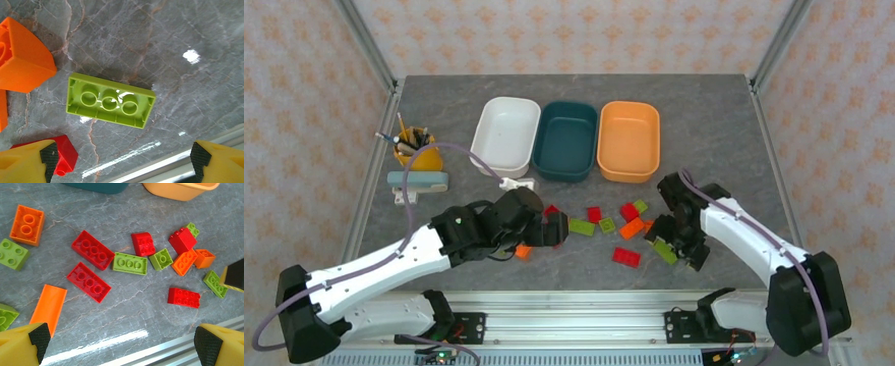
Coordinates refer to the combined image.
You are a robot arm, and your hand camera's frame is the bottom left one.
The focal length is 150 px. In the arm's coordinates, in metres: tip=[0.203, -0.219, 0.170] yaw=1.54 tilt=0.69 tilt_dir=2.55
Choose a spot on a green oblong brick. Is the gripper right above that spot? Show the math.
Green oblong brick: pixel (129, 263)
Spot straight below the gripper: (83, 307)
Error right in the picture ≈ 0.079 m
Error up in the picture ≈ 0.074 m
Picture right, in the arm's axes = (cos(yaw), sin(yaw)) = (cos(1.54), sin(1.54)) = (0.031, 1.000)
Picture up, in the arm's axes = (-sin(yaw), cos(yaw)) = (-1.000, 0.031)
Move = error right * picture right + error up * picture up = 0.079 * (0.031, 1.000) + 0.074 * (-1.000, 0.031) = (-0.072, 0.081) m
Target = tip + move = (0.203, -0.219) + (-0.072, 0.081) = (0.131, -0.138) m
Distance to move = sqrt((-0.072)^2 + 0.081^2) = 0.108 m
Lined up (within 0.02 m)? 0.108 >= 0.02, so no
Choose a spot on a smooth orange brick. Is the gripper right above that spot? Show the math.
Smooth orange brick: pixel (49, 307)
Spot straight below the gripper: (83, 307)
Error right in the picture ≈ -0.049 m
Error up in the picture ≈ 0.004 m
Picture right, in the arm's axes = (cos(yaw), sin(yaw)) = (cos(1.54), sin(1.54)) = (0.031, 1.000)
Picture up, in the arm's axes = (-sin(yaw), cos(yaw)) = (-1.000, 0.031)
Move = error right * picture right + error up * picture up = -0.049 * (0.031, 1.000) + 0.004 * (-1.000, 0.031) = (-0.006, -0.049) m
Target = tip + move = (0.203, -0.219) + (-0.006, -0.049) = (0.197, -0.268) m
Distance to move = sqrt((-0.006)^2 + (-0.049)^2) = 0.049 m
Lined up (within 0.02 m)? 0.049 >= 0.02, so no
